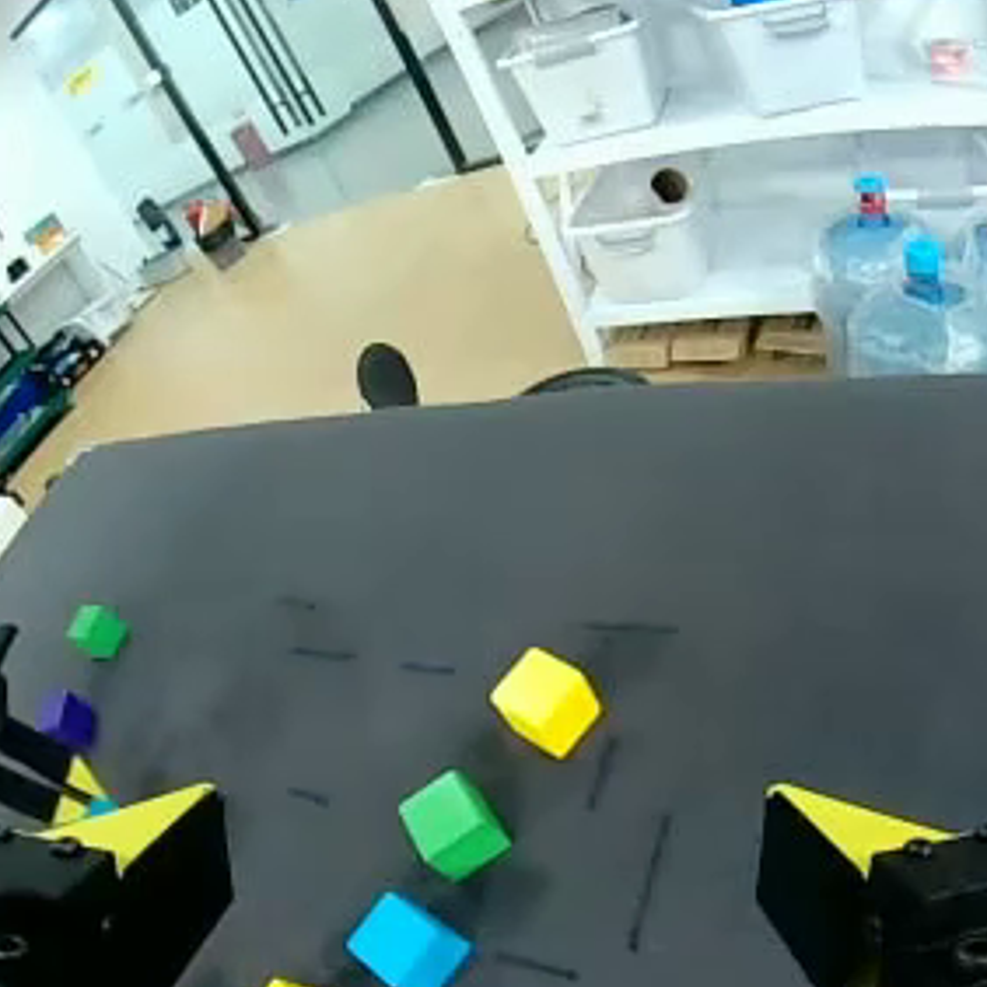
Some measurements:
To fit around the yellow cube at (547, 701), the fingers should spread 42mm.
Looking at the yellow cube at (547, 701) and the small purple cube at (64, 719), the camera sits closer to the yellow cube.
